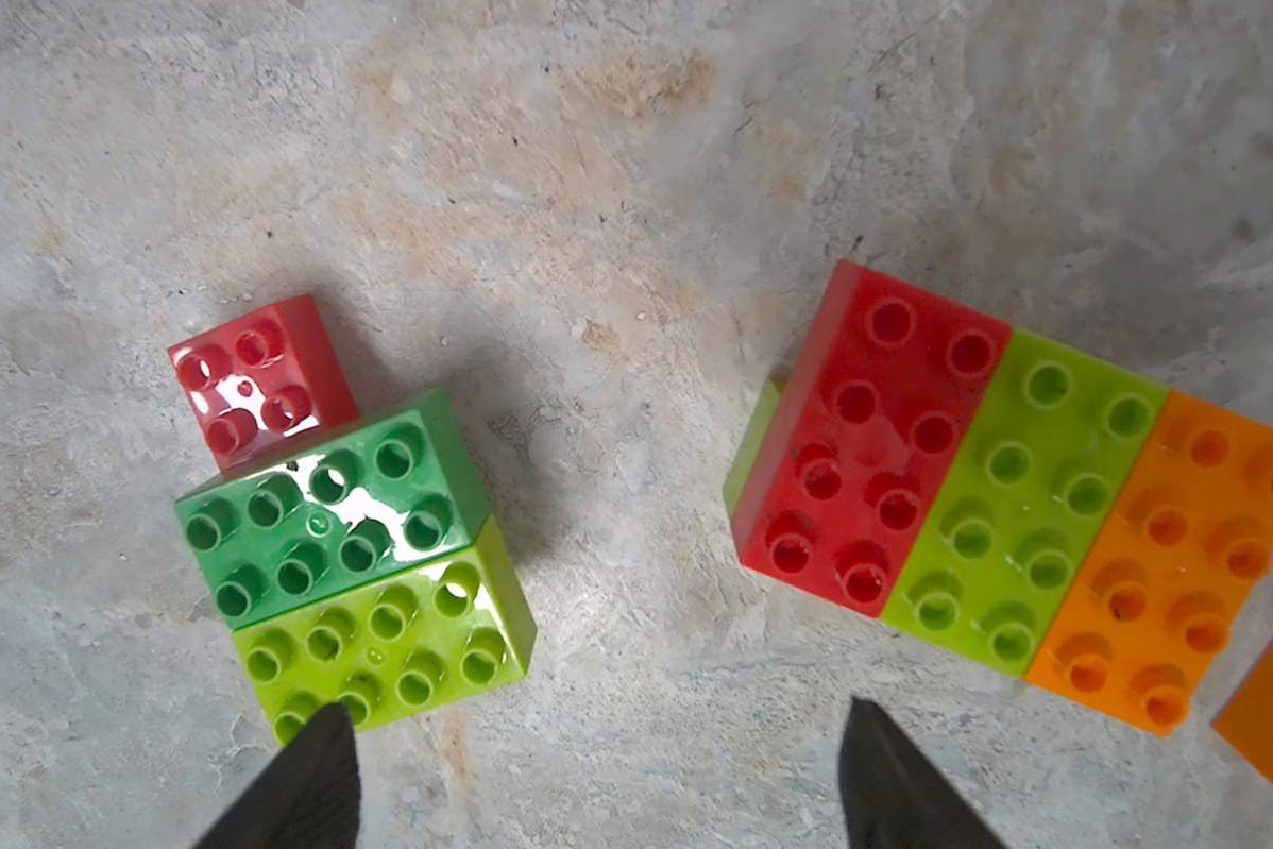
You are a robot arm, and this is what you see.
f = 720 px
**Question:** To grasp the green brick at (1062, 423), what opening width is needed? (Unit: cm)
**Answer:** 3.1 cm.

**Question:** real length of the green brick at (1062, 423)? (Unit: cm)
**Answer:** 6.3 cm.

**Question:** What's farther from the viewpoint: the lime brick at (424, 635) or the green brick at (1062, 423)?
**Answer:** The lime brick.

